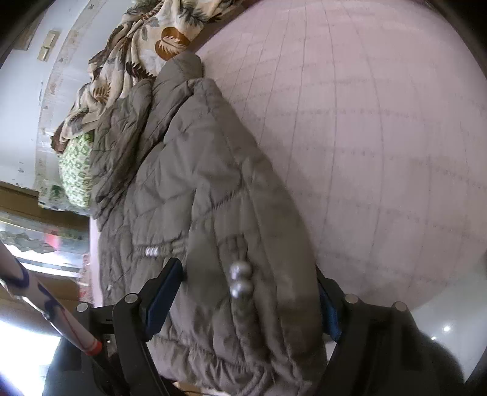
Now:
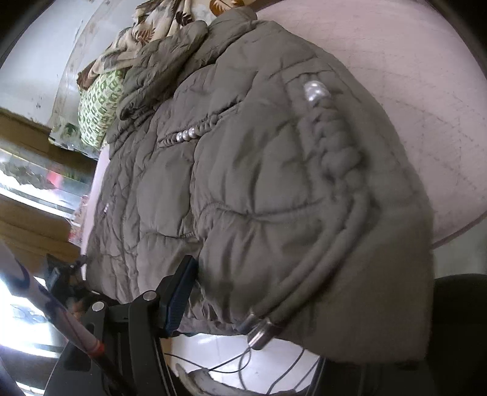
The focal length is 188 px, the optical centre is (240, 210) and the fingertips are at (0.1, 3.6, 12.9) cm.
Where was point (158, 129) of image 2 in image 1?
[131, 226]
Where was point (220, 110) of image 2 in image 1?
[172, 239]
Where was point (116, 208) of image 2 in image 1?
[118, 294]
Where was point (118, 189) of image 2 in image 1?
[114, 276]
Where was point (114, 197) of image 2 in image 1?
[113, 283]
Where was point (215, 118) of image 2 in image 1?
[170, 246]
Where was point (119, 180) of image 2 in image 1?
[113, 267]
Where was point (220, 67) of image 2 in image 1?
[163, 167]
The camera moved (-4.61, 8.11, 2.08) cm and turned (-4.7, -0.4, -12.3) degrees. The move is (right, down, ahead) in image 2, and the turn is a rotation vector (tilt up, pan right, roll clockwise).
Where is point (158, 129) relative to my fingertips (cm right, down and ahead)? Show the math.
Match in image 1: (131, 226)
Lens distortion: too large to triangulate
Depth: about 22.8 cm
Right of the camera: about -11.6 cm
Down from the camera: about -11.3 cm
From the fingertips = (right, down, depth) - fingertips = (-11.6, -11.3, 22.8) - (0.1, 3.6, 12.9) = (-11.7, -14.9, 9.9) cm
Between the fingers? no
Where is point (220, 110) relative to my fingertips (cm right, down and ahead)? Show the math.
Match in image 1: (172, 239)
Lens distortion: too large to triangulate
Depth: about 13.6 cm
Right of the camera: about -1.6 cm
Down from the camera: about -8.1 cm
From the fingertips = (right, down, depth) - fingertips = (-1.6, -8.1, 13.6) - (0.1, 3.6, 12.9) = (-1.7, -11.7, 0.7) cm
Between the fingers? no
